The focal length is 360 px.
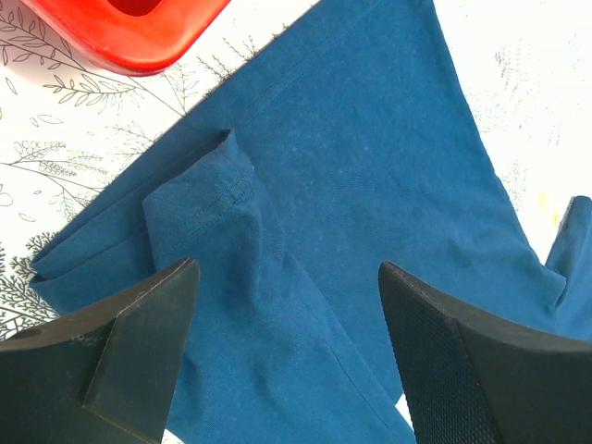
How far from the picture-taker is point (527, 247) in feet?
1.162

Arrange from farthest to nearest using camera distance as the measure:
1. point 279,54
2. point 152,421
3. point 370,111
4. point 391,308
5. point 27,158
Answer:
point 370,111 > point 279,54 > point 27,158 > point 391,308 > point 152,421

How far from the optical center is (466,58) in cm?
30.5

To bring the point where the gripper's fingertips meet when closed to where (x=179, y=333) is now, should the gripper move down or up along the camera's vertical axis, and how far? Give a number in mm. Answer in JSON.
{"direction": "down", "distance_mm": 20}

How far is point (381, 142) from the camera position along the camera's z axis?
259 mm

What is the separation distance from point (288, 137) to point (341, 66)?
6.3 cm

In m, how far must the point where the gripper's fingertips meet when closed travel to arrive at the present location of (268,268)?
0.055

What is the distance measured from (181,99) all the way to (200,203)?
6.1 centimetres

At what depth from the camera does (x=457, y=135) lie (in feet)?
0.983

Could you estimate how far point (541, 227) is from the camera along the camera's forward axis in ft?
1.309

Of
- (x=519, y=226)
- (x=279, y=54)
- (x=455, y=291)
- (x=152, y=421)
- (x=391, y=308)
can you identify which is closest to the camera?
(x=152, y=421)

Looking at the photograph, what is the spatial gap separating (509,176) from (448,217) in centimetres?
10.9

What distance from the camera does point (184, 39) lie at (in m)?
0.111

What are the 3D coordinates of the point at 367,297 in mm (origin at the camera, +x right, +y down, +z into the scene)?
(58, 52, 265)

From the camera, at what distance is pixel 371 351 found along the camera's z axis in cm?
27.1

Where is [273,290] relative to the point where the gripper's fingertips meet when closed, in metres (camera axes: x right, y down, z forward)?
(-0.007, 0.017, 0.047)

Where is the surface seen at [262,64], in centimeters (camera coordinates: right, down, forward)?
(-1.5, -9.2, 20.6)

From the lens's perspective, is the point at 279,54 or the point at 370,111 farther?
the point at 370,111

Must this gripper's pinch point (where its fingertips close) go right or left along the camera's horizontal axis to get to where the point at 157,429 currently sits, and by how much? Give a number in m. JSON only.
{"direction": "left", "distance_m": 0.038}

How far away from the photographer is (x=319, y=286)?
0.241 meters

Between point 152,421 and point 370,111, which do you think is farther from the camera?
point 370,111

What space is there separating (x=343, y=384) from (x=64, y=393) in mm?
224

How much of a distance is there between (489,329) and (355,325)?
19.0 cm

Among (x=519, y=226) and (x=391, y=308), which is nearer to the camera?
(x=391, y=308)

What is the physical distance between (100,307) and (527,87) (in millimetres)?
423

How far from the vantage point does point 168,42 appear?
0.109 m

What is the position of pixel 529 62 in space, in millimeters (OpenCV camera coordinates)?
(240, -162, 357)
